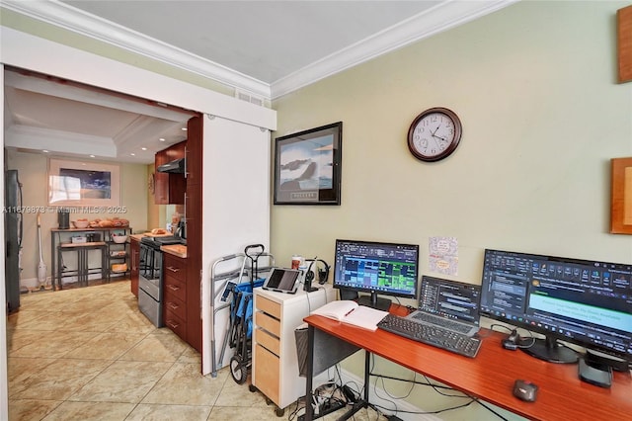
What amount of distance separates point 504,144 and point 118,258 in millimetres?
6334

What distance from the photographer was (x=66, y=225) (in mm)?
4863

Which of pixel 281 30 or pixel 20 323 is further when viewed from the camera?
pixel 20 323

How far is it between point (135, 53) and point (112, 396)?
258cm

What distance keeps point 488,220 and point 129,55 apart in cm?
267

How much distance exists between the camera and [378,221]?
81.1 inches

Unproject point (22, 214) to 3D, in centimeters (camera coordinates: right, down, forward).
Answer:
(-454, 7, 430)

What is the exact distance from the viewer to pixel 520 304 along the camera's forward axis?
1357 mm

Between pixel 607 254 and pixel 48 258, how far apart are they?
697cm

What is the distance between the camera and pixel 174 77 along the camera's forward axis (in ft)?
7.43

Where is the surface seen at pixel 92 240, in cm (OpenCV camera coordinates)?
(-414, 56, 516)

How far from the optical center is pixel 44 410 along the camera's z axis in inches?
76.8

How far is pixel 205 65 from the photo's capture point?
2.38m

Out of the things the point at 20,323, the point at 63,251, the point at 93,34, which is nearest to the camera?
the point at 93,34

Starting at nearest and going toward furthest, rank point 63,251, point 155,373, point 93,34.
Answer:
point 93,34 < point 155,373 < point 63,251

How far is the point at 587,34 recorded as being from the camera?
132 cm

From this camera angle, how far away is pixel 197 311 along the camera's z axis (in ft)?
8.64

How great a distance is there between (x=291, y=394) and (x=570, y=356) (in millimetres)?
1637

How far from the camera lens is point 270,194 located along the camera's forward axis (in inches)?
114

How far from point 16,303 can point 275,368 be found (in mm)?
4083

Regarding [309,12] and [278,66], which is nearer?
[309,12]

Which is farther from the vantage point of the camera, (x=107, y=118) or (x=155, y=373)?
(x=107, y=118)

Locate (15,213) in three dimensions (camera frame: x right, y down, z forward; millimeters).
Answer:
(-3956, 45, 3664)
